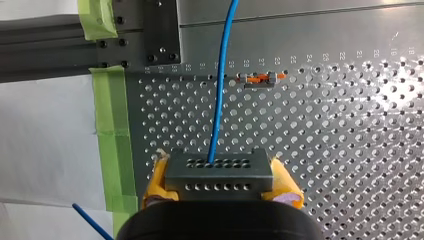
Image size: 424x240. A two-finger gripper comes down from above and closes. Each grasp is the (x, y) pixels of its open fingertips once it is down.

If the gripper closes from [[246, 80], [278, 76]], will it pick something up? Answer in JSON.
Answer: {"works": false, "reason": "too_narrow"}

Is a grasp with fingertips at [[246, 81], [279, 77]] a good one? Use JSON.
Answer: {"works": false, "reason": "too_narrow"}

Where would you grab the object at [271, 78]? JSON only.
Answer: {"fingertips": [[261, 62], [263, 96]]}

